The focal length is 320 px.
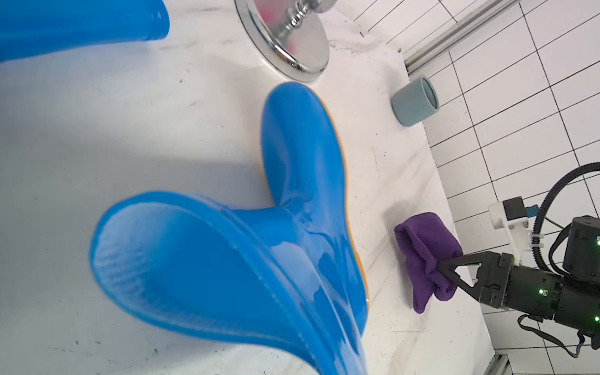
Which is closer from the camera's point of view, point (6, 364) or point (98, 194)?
point (6, 364)

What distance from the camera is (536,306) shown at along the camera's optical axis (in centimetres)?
34.4

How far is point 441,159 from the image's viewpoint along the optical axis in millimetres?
788

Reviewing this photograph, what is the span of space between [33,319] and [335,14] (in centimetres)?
59.2

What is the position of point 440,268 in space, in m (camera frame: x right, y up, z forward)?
(0.209, -0.112, 0.438)

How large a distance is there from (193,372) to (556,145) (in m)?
0.750

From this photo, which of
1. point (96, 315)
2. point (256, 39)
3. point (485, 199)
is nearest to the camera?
point (96, 315)

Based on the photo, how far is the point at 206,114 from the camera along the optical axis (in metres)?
0.329

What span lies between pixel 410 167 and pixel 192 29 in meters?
0.450

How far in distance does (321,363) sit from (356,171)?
416 mm

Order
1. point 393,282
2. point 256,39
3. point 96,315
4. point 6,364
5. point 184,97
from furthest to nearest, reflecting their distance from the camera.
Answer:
point 393,282 > point 256,39 > point 184,97 > point 96,315 > point 6,364

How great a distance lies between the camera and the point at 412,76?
848 millimetres

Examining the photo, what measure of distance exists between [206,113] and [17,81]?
0.132 m

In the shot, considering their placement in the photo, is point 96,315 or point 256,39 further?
point 256,39

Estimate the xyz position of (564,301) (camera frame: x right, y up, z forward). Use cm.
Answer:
(31.0, -12.5, 32.7)

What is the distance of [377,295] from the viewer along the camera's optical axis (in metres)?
0.421

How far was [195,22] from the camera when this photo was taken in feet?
1.183

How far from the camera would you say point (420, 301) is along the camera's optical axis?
452 mm

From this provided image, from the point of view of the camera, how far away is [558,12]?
0.625 meters

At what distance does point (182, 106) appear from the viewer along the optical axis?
31.4 centimetres

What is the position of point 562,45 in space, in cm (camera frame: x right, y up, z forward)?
(54.1, 27.3, 61.8)

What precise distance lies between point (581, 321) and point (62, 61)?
0.541m
